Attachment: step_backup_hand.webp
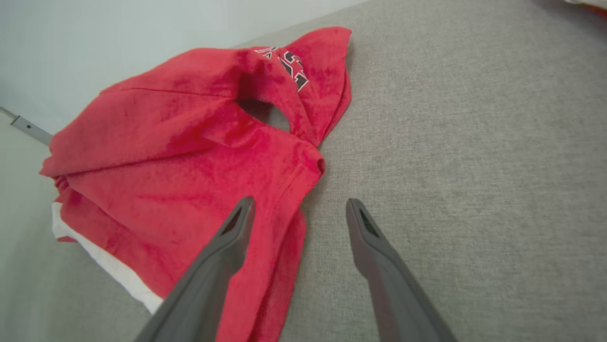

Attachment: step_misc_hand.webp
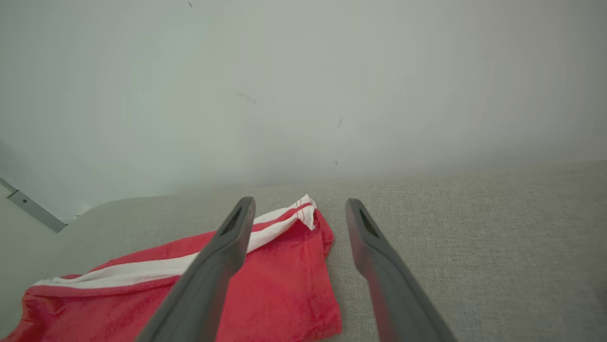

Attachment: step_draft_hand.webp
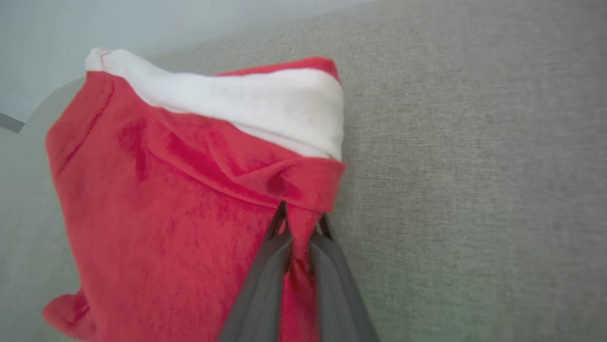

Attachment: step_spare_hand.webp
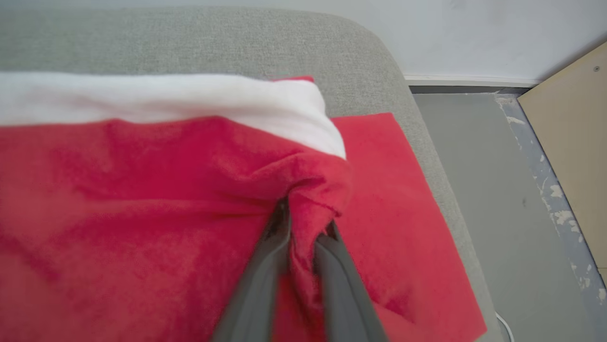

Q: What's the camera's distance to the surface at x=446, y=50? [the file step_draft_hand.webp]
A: The camera sees the surface at x=446, y=50 at a depth of 12.7 centimetres.
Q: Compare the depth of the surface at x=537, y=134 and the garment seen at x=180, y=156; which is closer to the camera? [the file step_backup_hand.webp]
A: Between the surface at x=537, y=134 and the garment seen at x=180, y=156, the one that comes first in depth is the surface at x=537, y=134.
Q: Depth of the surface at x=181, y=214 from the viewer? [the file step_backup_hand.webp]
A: The surface at x=181, y=214 has a depth from the camera of 17.4 centimetres.
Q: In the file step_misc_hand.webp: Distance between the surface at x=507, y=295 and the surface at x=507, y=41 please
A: The real-world distance between the surface at x=507, y=295 and the surface at x=507, y=41 is approximately 32.9 centimetres.
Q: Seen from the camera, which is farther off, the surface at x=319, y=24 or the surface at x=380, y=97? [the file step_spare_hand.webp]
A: Ranking the surface at x=319, y=24 and the surface at x=380, y=97 by depth, the farther comes out as the surface at x=319, y=24.
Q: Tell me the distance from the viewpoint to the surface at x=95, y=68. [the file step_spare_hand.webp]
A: The camera sees the surface at x=95, y=68 at a depth of 16.2 centimetres.
